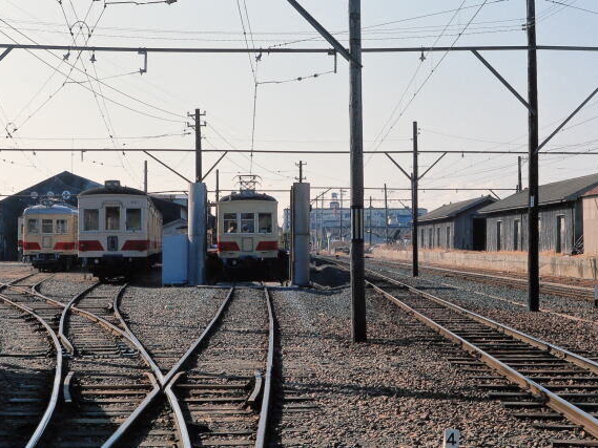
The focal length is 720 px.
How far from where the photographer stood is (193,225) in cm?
2390

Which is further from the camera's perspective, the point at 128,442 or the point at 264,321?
the point at 264,321

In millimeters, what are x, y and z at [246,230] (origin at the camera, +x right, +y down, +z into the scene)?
(-1966, 236, 27045)

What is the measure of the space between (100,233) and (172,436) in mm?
19756

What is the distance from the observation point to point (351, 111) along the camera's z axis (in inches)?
443

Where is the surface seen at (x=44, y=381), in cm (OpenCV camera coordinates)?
(-279, 173, 793)

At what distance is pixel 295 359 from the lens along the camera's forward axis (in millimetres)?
9336

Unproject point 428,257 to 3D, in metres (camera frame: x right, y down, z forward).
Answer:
(9.75, 2.54, 54.54)

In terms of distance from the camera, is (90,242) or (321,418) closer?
(321,418)

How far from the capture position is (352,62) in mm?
10962

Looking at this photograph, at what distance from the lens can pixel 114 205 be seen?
2476cm

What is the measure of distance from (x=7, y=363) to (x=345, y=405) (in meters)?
4.64

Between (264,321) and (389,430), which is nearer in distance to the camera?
(389,430)

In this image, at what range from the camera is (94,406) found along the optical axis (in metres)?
6.71

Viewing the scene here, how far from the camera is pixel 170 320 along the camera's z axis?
13772 millimetres

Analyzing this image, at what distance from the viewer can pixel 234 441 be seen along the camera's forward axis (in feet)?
18.2

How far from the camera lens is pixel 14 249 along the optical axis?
194 feet

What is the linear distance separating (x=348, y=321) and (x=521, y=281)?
14.0 m

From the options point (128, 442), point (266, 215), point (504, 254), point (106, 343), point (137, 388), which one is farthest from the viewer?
point (504, 254)

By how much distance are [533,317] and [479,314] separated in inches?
41.3

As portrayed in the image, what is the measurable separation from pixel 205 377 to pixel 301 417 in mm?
2007

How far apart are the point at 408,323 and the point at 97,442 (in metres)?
8.62

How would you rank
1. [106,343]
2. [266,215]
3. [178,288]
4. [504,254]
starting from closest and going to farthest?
[106,343], [178,288], [266,215], [504,254]
